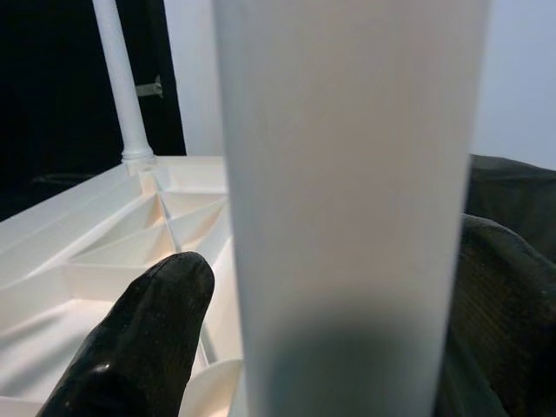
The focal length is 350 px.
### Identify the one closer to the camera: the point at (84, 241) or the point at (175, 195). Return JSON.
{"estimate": "point at (84, 241)"}

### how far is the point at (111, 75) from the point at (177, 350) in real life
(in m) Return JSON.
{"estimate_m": 0.507}

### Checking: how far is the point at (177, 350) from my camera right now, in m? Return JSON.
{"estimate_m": 0.071}

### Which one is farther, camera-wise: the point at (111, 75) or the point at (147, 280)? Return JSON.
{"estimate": "point at (111, 75)"}

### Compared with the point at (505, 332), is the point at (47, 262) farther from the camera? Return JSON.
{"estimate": true}

